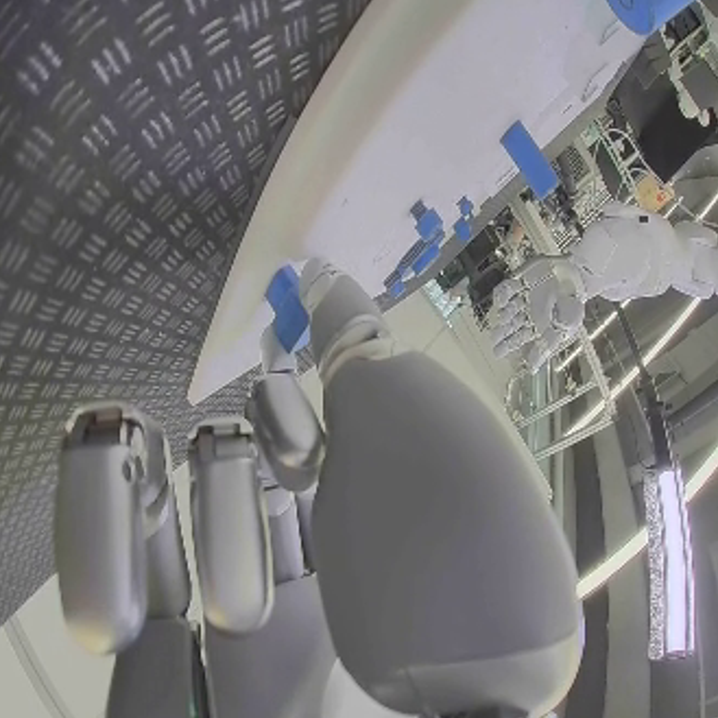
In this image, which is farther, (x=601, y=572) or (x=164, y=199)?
(x=601, y=572)

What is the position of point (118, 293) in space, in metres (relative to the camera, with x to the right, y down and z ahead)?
(-0.069, -0.017, 0.069)

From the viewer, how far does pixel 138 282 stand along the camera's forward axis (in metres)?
0.07

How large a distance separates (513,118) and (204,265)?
0.16 m

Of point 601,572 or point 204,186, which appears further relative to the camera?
point 601,572

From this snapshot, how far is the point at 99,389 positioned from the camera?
0.288 ft

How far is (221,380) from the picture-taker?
0.573 feet

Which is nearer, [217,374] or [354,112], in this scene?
[354,112]

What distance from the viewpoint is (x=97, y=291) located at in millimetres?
61

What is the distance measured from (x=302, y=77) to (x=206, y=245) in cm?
5.1

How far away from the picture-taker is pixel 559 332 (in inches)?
13.75

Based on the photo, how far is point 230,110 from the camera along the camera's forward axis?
0.06 meters

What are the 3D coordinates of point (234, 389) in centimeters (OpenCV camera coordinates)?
(-10.1, 1.9, 22.8)

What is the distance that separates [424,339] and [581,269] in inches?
43.80

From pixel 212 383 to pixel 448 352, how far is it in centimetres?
141.7

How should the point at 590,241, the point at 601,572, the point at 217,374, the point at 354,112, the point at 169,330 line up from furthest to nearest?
the point at 601,572
the point at 590,241
the point at 217,374
the point at 169,330
the point at 354,112

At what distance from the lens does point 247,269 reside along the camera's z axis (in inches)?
4.20

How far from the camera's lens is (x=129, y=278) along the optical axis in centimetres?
6.9

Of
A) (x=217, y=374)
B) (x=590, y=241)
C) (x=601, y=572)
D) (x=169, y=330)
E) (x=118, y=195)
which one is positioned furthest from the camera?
(x=601, y=572)

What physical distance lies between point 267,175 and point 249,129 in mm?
18

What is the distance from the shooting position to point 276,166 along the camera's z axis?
0.08 m

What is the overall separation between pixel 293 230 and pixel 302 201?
0.01 m

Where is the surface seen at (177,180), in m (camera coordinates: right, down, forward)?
(-0.044, -0.036, 0.061)
